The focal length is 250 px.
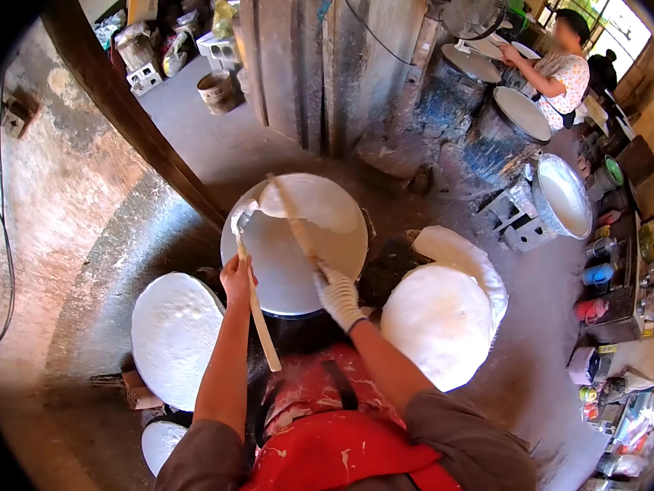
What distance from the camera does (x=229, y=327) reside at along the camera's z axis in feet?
1.29

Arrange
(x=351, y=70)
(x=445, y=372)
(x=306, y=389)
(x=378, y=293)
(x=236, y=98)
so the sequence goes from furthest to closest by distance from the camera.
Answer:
(x=236, y=98), (x=351, y=70), (x=378, y=293), (x=445, y=372), (x=306, y=389)

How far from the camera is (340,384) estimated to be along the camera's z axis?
477 millimetres

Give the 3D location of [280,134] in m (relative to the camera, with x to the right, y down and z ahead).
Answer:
(-0.354, -0.828, 1.726)

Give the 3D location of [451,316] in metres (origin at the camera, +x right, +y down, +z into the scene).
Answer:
(0.366, 0.210, 0.655)

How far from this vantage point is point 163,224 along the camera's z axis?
65.8 cm

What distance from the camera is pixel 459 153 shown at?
126.4 centimetres

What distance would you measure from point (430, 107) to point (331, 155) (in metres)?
0.75

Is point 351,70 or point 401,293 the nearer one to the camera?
point 401,293

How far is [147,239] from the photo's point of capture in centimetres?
63.1

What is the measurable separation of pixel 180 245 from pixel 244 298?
21.27 inches

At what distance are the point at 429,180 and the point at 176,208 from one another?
1.42 m

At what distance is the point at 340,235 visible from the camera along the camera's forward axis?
62.9 cm

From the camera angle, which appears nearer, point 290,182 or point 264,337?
point 264,337

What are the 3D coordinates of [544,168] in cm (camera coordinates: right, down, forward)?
(130.6, -48.3, 103.2)

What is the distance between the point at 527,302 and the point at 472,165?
1024mm

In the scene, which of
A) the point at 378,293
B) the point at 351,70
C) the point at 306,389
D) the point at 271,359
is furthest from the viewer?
the point at 351,70

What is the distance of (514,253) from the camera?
56.38 inches

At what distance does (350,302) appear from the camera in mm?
496

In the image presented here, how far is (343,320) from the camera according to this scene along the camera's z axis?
0.47m

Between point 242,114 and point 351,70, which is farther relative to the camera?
point 242,114

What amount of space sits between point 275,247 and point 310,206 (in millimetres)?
139

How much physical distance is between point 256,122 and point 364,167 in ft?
3.39
